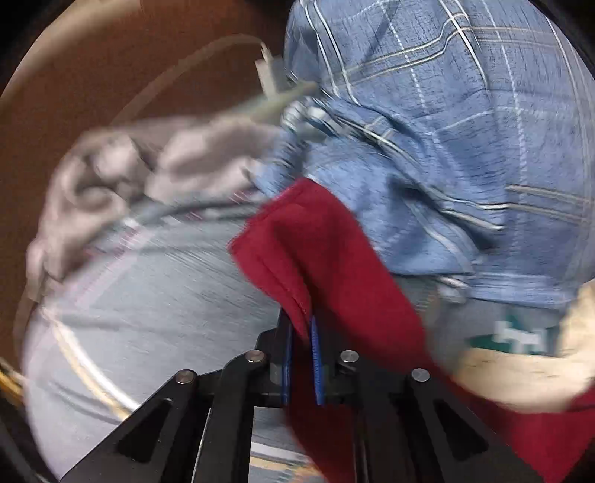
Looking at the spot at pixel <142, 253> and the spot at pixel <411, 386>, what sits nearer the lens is the spot at pixel <411, 386>.
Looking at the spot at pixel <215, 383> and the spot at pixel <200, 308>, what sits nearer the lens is the spot at pixel <215, 383>.
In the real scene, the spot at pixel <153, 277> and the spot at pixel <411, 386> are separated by 0.169 m, point to point.
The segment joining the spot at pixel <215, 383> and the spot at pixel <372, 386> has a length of 0.051 m.
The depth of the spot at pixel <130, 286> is 0.141 m.
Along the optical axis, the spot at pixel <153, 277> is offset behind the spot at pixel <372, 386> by 0.086 m.
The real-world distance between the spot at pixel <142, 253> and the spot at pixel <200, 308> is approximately 0.073 m.
